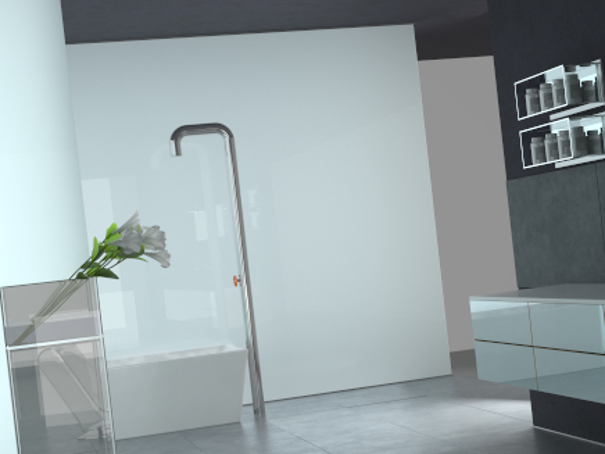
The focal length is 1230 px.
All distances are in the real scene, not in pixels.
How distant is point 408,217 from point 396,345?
4.46 feet

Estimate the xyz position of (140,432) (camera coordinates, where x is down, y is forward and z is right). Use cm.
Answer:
(185, 1108, -145)

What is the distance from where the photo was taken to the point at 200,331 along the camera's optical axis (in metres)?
12.4

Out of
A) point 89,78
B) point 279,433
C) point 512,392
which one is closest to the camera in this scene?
point 279,433

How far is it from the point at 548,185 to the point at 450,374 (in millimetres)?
4974

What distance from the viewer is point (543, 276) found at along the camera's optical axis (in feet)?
28.5

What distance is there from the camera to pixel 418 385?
12535mm

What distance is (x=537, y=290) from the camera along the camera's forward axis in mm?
7868

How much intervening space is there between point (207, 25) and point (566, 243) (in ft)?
16.9

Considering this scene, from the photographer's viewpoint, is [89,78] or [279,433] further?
[89,78]

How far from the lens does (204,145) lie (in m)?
12.5

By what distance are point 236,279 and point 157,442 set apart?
1887 mm

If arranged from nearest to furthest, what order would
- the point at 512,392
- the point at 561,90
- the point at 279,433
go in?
1. the point at 561,90
2. the point at 279,433
3. the point at 512,392

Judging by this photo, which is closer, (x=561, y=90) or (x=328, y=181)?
(x=561, y=90)

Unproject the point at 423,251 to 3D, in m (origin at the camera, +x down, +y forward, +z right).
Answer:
(0.27, 13.07, 1.30)

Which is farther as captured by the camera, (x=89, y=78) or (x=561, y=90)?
(x=89, y=78)

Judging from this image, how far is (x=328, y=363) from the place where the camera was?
12755mm

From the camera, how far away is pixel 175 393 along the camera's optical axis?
36.6ft

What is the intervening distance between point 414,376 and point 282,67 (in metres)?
3.53

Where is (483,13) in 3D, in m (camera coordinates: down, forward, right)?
(-2.26, 13.03, 1.92)

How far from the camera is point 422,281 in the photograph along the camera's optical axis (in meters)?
13.0

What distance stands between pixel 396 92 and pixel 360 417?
391cm

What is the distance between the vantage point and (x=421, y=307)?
42.7 ft
